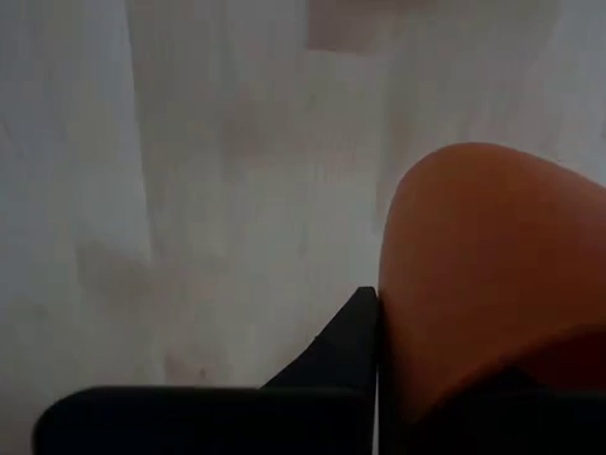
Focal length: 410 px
<question>Work out which of the surface at (160, 240) and the surface at (89, 22) is closer to the camera.</question>
<answer>surface at (89, 22)</answer>
<question>Can you estimate how far the surface at (89, 22) is from the surface at (327, 25) (cm)?</question>
<answer>11.2</answer>
<question>Would the surface at (327, 25) be farther from the viewpoint than the surface at (29, 211)?</question>
<answer>No</answer>
<question>Report the depth value at the surface at (1, 84). (in cm)</question>
<answer>21.1</answer>
<question>Distance between the surface at (465, 51) and the surface at (29, 211) please
(in cm)</question>
<answer>24.5</answer>
<question>Guess how far the surface at (493, 139) is from the lens. (in cm)</question>
<answer>21.9</answer>
